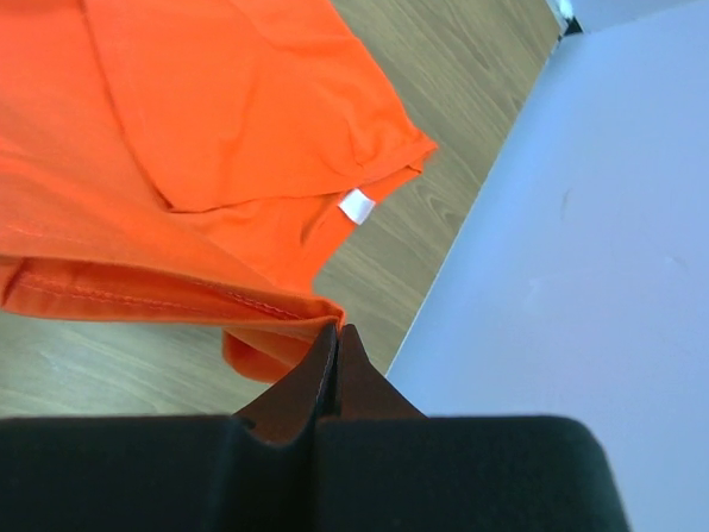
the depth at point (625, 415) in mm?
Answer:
369 millimeters
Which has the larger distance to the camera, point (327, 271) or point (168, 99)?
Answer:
point (327, 271)
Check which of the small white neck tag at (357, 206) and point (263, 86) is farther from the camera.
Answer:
the small white neck tag at (357, 206)
